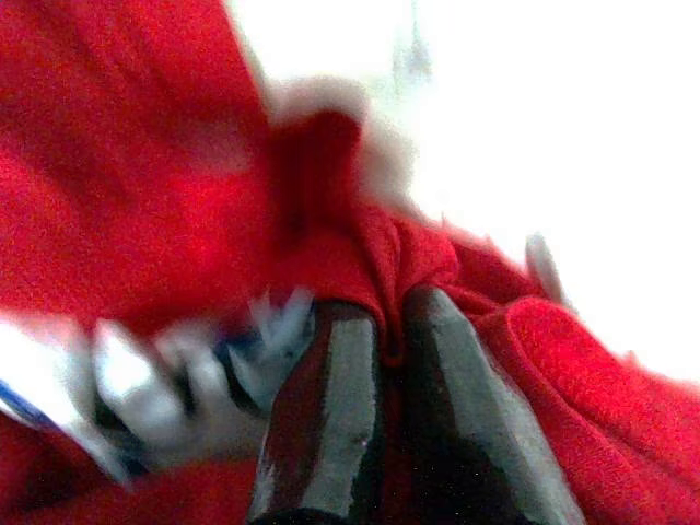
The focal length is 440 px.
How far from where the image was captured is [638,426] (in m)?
0.09

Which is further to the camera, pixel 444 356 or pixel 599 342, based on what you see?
pixel 599 342

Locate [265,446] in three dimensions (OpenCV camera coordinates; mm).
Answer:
(-12, 26, 60)

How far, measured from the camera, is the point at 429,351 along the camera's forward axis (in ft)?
0.22

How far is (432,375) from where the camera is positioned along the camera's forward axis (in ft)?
0.21

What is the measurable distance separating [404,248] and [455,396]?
41mm

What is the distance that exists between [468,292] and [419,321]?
2.6 centimetres

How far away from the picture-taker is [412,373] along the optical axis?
6.8 centimetres

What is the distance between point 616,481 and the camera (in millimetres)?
74

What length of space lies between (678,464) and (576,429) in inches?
0.90

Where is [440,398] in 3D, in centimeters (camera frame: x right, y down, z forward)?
(1.3, 2.0, 6.1)

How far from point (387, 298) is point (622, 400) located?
0.05 meters

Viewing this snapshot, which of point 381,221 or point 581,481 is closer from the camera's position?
point 581,481

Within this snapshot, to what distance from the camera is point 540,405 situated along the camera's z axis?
0.264 ft

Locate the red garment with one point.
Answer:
[143,143]

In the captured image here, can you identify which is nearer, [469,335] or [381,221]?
[469,335]

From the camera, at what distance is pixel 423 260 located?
96mm

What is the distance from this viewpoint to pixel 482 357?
66mm
